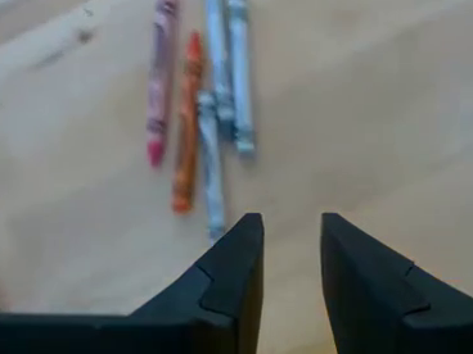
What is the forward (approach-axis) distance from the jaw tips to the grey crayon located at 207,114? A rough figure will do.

11 cm more.

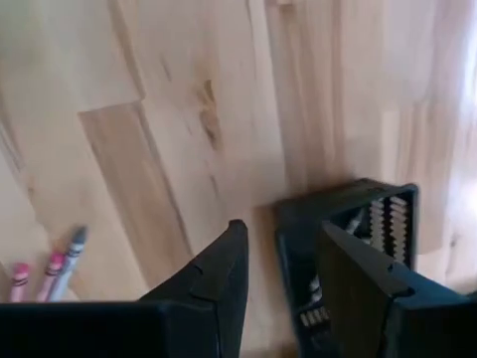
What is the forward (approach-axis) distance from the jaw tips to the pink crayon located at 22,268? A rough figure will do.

10 cm more.

